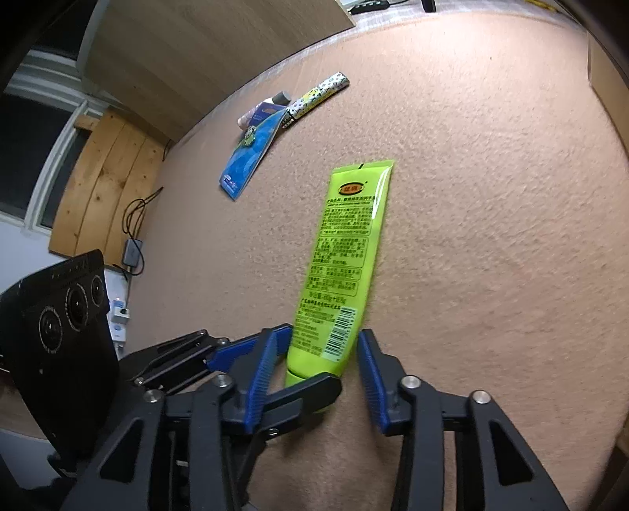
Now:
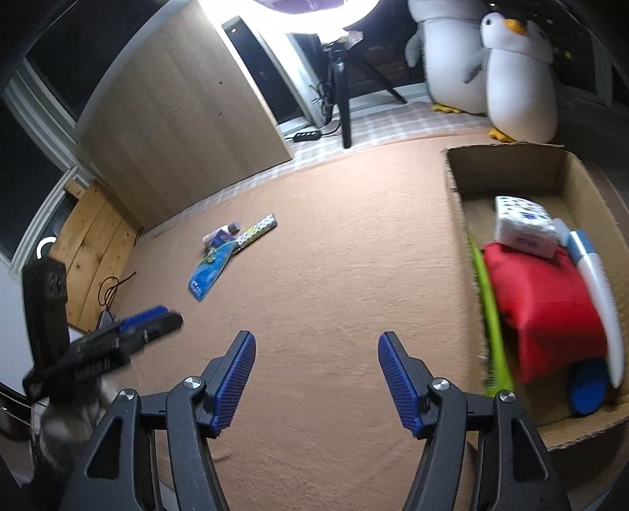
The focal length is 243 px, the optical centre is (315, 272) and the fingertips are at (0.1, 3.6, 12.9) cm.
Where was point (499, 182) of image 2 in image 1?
out of view
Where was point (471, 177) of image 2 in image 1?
out of view
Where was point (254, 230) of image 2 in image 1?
[315, 93]
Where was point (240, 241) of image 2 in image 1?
[293, 110]
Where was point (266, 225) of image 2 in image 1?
[333, 85]
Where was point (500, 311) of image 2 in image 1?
out of view
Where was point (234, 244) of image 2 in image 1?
[284, 114]
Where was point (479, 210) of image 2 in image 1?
out of view
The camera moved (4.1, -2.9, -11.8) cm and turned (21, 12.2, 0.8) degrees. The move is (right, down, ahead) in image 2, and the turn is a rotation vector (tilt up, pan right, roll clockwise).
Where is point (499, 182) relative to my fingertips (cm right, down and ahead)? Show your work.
Same point in image 1: out of view, so can't triangulate
Depth ≈ 20.3 cm
Right of the camera ≈ 20.8 cm
Down from the camera ≈ -10.2 cm
Offset = (right, down, depth) - fingertips = (20.8, -10.2, 20.3) - (0.1, 3.6, 12.9) = (20.7, -13.8, 7.4) cm
Between the fingers? no
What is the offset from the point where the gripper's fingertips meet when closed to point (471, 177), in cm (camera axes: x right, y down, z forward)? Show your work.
Same point in image 1: out of view, so can't triangulate
Depth ≈ 21.1 cm
Right of the camera ≈ 17.2 cm
Down from the camera ≈ -10.4 cm
Offset = (right, down, depth) - fingertips = (17.2, -10.4, 21.1) - (0.1, 3.6, 12.9) = (17.1, -14.0, 8.2) cm
Between the fingers? no
